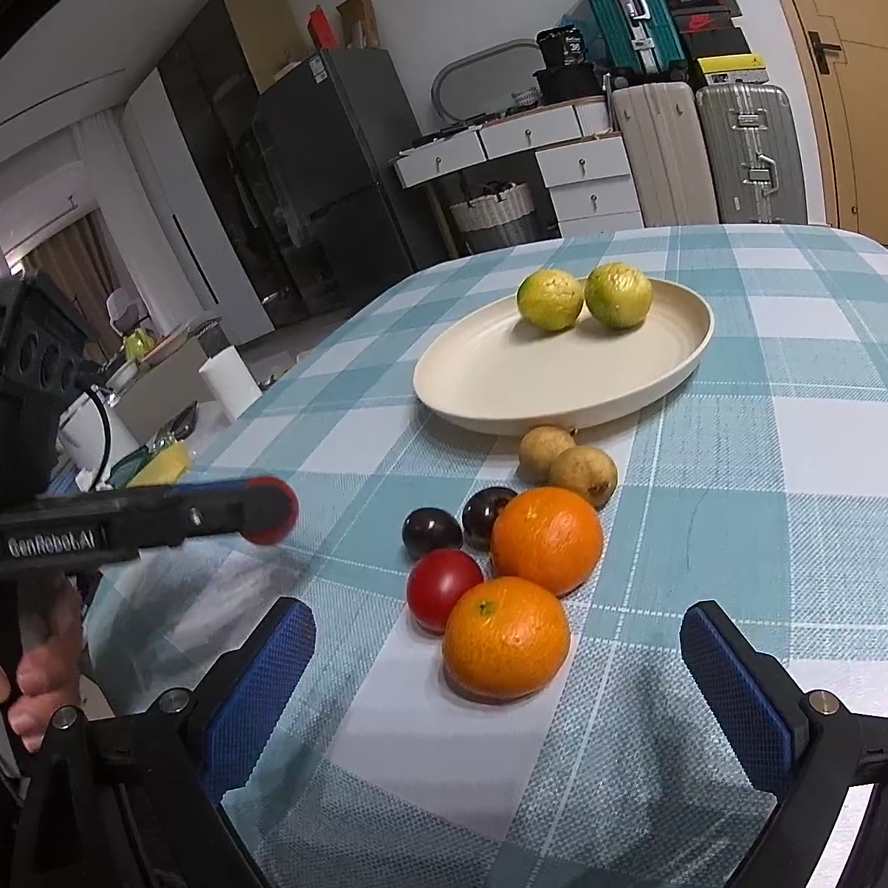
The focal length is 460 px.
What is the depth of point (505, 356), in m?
0.32
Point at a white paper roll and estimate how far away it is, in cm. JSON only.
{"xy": [226, 375], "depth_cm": 61.9}
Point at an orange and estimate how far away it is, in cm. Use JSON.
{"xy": [506, 641], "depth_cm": 12.4}
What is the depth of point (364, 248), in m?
1.92
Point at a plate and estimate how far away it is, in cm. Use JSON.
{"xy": [494, 375], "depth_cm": 30.6}
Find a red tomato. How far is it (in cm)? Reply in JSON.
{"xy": [444, 575], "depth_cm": 15.8}
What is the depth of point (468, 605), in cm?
13.6
